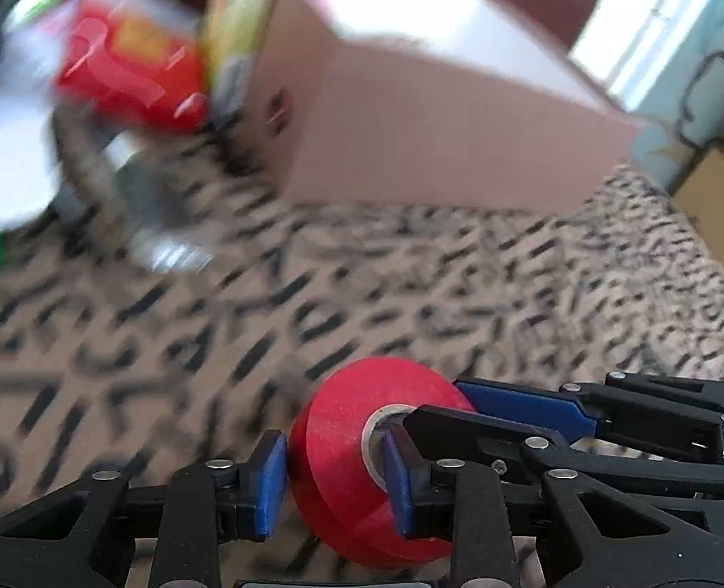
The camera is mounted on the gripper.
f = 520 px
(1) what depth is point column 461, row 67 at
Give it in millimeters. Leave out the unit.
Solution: 265
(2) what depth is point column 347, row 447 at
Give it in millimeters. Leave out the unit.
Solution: 148
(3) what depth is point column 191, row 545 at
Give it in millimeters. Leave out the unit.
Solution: 68
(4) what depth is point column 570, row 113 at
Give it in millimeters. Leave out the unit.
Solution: 332
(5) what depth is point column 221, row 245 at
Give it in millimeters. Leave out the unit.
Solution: 263
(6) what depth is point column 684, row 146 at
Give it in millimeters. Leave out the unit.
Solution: 1087
